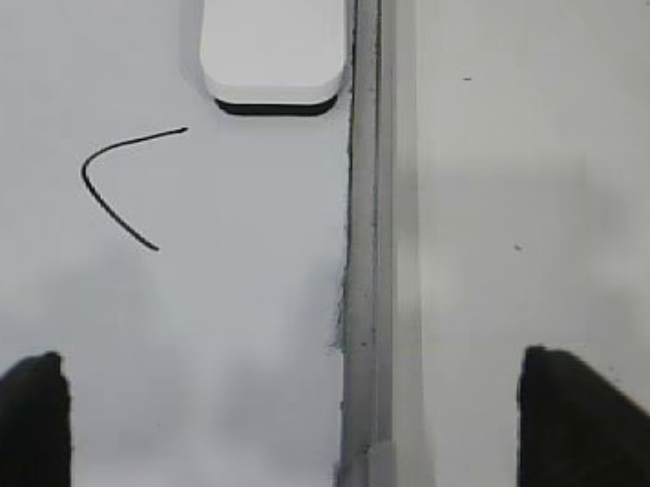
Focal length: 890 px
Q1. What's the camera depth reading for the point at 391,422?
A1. 31.4 cm.

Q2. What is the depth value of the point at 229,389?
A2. Looks like 31.9 cm.

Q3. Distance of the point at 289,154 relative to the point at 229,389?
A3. That's roughly 10.9 cm.

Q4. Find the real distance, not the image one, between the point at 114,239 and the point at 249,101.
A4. Around 8.1 cm, point to point.

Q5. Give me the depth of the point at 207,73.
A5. Maybe 36.9 cm.

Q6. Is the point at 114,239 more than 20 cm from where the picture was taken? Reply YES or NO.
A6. YES.

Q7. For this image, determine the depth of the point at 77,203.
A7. About 36.0 cm.

